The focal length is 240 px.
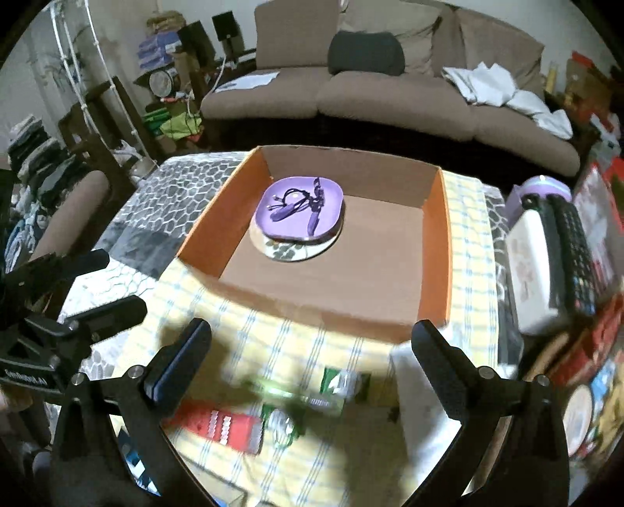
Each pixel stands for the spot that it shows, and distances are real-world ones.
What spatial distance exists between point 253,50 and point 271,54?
168 mm

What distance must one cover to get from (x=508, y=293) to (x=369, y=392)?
0.25m

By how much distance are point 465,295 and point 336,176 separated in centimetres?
27.5

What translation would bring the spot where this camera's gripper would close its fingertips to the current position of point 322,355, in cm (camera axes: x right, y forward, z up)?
(1.4, 14.1, -8.7)

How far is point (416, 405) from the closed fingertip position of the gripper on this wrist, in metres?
0.16

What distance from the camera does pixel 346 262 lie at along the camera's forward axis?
0.34 metres

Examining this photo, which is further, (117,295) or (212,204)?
(117,295)

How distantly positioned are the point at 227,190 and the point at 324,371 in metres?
0.27

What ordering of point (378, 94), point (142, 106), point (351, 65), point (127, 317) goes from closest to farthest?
1. point (127, 317)
2. point (378, 94)
3. point (351, 65)
4. point (142, 106)

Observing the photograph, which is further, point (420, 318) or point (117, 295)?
point (117, 295)

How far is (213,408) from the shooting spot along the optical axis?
0.23 metres

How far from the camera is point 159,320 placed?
0.32 metres

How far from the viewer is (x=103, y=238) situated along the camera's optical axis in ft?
1.50

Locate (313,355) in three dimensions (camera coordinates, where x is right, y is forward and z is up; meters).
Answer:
(0.005, 0.271, -0.124)

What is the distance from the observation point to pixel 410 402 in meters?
0.19

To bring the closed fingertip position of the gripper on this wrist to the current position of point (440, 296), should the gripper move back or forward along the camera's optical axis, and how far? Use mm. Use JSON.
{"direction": "forward", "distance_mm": 83}

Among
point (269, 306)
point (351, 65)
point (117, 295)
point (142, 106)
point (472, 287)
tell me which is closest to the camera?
point (269, 306)

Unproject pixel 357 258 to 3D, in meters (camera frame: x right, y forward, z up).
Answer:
(0.068, 0.339, -0.009)

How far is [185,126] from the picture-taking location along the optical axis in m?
1.16

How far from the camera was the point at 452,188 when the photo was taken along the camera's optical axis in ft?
1.32

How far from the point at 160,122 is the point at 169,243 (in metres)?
1.46

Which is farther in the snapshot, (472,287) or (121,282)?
(121,282)

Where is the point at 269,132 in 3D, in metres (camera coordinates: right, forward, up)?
(-0.189, 1.016, 0.559)

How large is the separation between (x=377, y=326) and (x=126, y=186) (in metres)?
1.21

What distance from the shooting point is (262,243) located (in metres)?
0.36

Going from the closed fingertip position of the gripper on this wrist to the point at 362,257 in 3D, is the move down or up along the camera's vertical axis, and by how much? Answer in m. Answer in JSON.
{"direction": "up", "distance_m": 0.029}

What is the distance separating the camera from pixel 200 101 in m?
0.99
